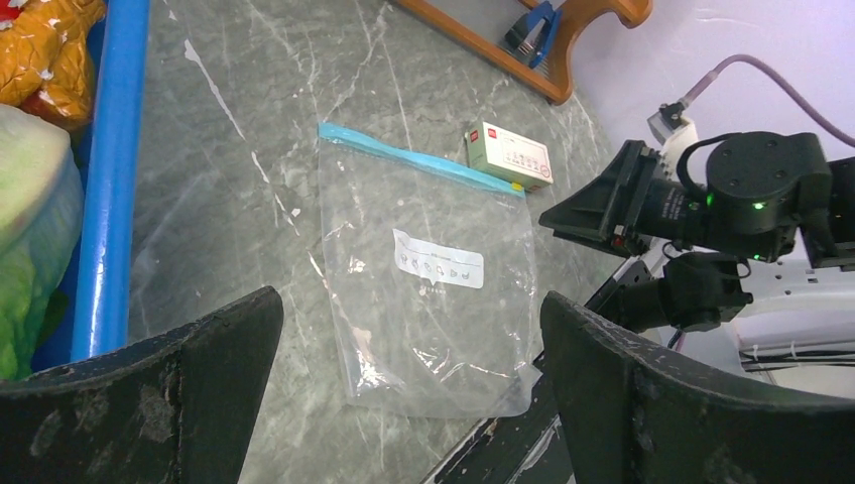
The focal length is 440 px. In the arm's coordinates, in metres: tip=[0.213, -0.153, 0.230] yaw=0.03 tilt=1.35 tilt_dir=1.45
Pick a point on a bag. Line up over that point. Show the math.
Bag: pixel (429, 292)
Where the gripper would land: (253, 371)
Error right in the image ≈ 0.155 m
Error up in the image ≈ 0.088 m
Image right, in the arm's axes = (cos(yaw), sin(yaw)) = (cos(0.03), sin(0.03)) = (1.000, 0.030)
Image up, in the arm's axes = (-sin(yaw), cos(yaw)) = (-0.030, 1.000)
Move = error right × image right + error up × image up = 0.155 × (1.000, 0.030) + 0.088 × (-0.030, 1.000) = (0.152, 0.093) m
Goal = tip + move = (0.213, -0.153) + (0.152, 0.093) = (0.365, -0.060) m
Distance to move = √(0.152² + 0.093²) = 0.178 m
Lined up already (within 0.02 m)? 0.178 ≥ 0.02, so no
